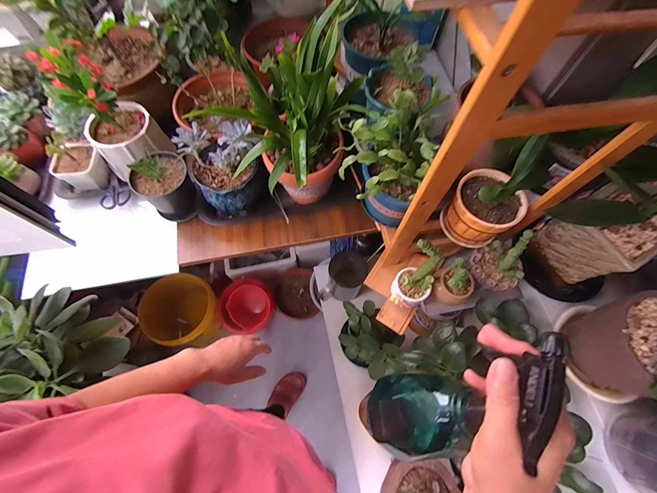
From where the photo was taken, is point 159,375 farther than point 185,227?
No

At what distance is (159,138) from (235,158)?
10.40 inches

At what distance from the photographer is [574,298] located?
1.796 feet

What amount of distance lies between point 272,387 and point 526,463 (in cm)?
120.0

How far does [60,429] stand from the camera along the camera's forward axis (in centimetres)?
21.7

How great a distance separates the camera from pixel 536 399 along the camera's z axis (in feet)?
0.690

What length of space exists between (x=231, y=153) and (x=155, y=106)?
364 millimetres

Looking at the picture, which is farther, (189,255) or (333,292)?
(333,292)

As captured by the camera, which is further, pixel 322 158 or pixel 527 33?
pixel 322 158

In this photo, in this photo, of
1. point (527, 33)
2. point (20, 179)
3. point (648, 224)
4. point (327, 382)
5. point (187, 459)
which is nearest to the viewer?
point (527, 33)

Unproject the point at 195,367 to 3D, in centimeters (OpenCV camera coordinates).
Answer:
(-18.8, 17.1, 42.2)

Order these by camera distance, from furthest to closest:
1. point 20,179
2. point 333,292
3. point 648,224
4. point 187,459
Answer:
1. point 333,292
2. point 20,179
3. point 648,224
4. point 187,459

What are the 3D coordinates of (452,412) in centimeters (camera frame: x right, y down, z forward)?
(10.7, 14.3, 25.9)

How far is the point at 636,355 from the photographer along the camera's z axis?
388 millimetres

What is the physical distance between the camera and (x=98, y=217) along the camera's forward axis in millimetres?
693

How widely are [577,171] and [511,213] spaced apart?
0.104 meters

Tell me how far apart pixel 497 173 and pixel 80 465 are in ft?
1.980

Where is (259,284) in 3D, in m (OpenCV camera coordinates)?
(-0.286, 0.155, 1.231)

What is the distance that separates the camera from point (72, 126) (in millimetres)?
610

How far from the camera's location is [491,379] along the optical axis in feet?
0.738

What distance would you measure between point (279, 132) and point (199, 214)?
0.286m

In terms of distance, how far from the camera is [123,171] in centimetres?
63.1

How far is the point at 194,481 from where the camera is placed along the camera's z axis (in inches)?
8.64
